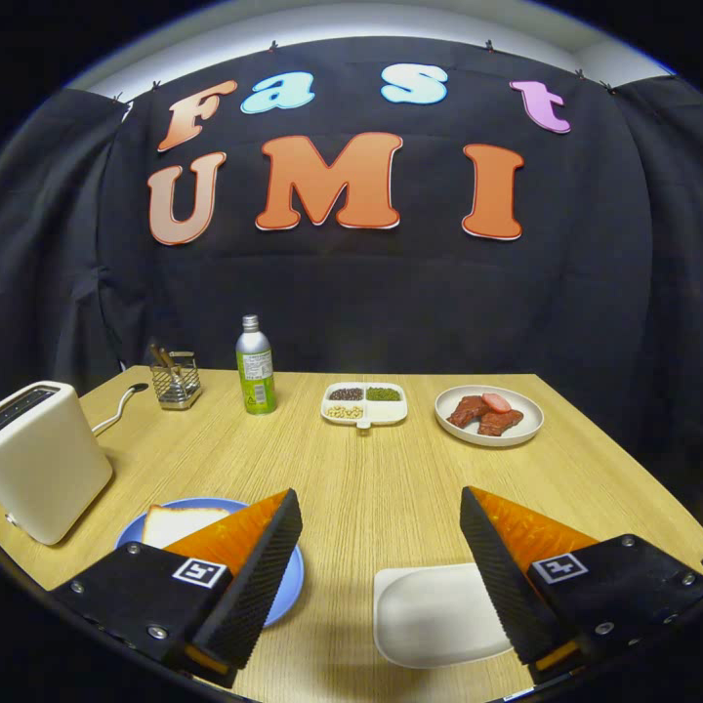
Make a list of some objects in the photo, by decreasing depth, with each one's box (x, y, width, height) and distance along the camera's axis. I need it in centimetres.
orange letter: [147, 152, 79, 93]; 73.1 cm
orange letter: [462, 145, 62, 95]; 67.9 cm
orange letter: [256, 133, 146, 97]; 64.2 cm
white round plate: [434, 385, 110, 62]; 61.6 cm
white divided tray: [319, 382, 89, 47]; 57.1 cm
brown meat piece: [448, 395, 43, 33]; 55.7 cm
metal mesh basket: [150, 352, 52, 57]; 54.5 cm
green bottle: [235, 314, 41, 101]; 52.9 cm
brown meat piece: [477, 409, 47, 27]; 51.5 cm

